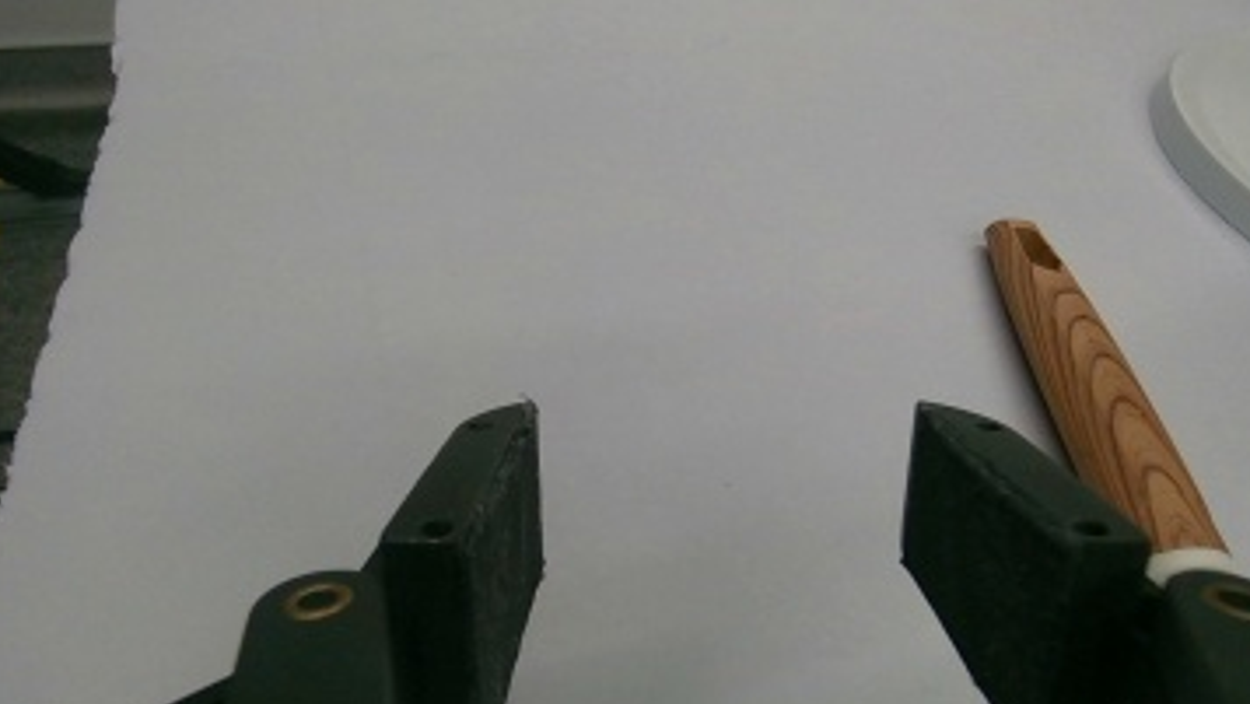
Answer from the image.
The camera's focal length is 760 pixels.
The width of the wooden handle at x=1104, y=390 is 2.1 centimetres.
